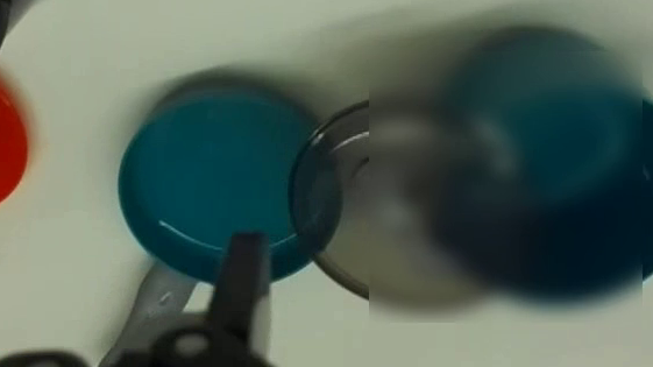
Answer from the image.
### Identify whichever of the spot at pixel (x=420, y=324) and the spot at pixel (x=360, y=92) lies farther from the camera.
The spot at pixel (x=420, y=324).

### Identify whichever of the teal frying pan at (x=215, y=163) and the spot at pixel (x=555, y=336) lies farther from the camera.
The spot at pixel (x=555, y=336).

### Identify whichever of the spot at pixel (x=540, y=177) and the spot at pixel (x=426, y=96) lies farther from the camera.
The spot at pixel (x=426, y=96).

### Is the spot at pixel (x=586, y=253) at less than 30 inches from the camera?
Yes.

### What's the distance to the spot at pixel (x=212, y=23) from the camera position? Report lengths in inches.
16.2 inches.

